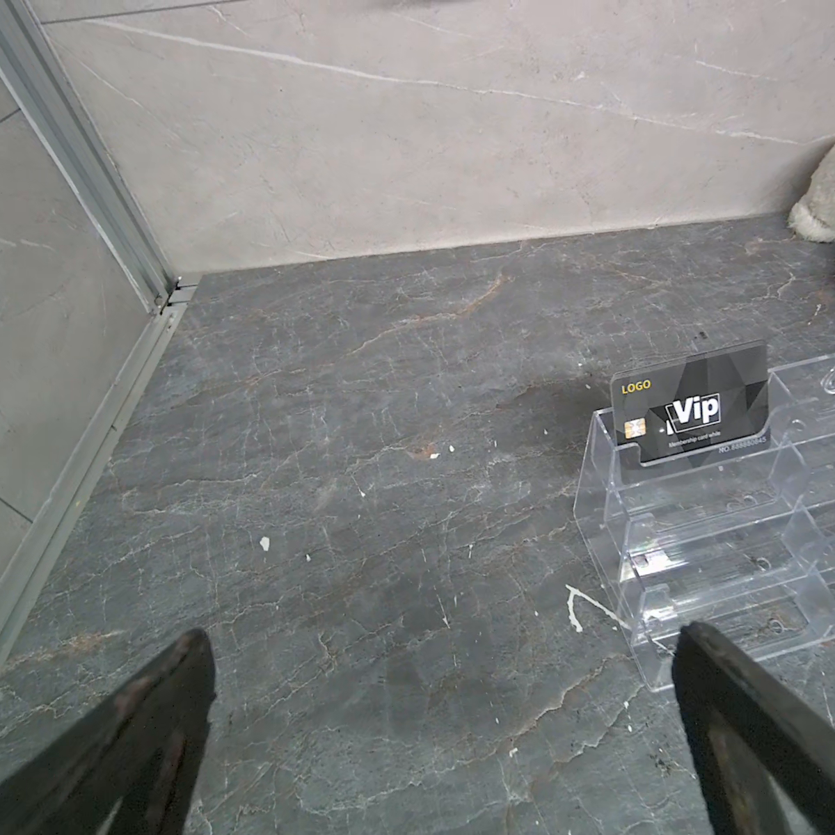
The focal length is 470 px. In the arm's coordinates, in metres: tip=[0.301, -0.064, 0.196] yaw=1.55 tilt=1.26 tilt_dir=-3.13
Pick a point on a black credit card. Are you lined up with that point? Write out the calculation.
Black credit card: pixel (691, 409)
Spot straight below the gripper: (480, 801)
Gap right in the picture ≈ 0.122 m
Gap up in the picture ≈ 0.137 m
Picture right, in the arm's axes = (cos(yaw), sin(yaw)) = (cos(1.55), sin(1.55)) = (0.021, 1.000)
Picture up, in the arm's axes = (-sin(yaw), cos(yaw)) = (-1.000, 0.021)
Move = gap right × picture right + gap up × picture up = 0.122 × (0.021, 1.000) + 0.137 × (-1.000, 0.021) = (-0.134, 0.125) m
Target = tip + move = (0.301, -0.064) + (-0.134, 0.125) = (0.167, 0.061) m
Length of the move = √((-0.134)² + 0.125²) = 0.183 m
Lined up (within 0.02 m)? 0.183 ≥ 0.02, so no
